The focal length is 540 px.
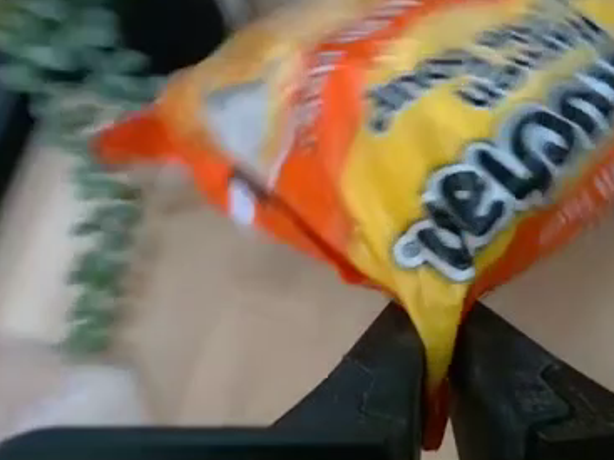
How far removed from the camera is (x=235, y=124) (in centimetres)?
12.3

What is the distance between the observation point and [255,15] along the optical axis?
0.243 meters

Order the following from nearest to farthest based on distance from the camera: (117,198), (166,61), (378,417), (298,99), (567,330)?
(378,417) → (298,99) → (567,330) → (166,61) → (117,198)

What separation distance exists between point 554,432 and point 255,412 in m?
0.141

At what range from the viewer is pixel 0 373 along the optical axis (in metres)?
0.263

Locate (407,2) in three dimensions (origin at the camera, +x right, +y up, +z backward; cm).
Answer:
(2.3, 5.1, -12.0)

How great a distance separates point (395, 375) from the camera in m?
0.069

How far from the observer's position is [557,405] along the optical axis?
2.28 inches

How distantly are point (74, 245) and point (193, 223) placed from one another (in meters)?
0.072

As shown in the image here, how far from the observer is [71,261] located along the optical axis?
10.29 inches

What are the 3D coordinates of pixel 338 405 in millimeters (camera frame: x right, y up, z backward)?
(4, -20, -63)

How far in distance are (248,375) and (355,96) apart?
0.379 feet

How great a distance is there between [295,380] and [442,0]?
0.120 m

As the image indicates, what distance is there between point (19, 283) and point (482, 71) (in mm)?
252

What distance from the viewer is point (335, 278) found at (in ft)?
0.587

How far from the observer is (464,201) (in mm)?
87

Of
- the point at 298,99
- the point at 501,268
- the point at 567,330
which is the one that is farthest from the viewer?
the point at 567,330

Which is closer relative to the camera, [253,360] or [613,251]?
[613,251]

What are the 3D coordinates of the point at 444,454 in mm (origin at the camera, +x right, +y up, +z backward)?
(37, -61, -142)

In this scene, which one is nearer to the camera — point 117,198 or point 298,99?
point 298,99

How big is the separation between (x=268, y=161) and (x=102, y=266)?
5.70 inches

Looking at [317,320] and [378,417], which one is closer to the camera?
[378,417]

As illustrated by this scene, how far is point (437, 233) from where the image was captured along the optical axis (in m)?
0.087
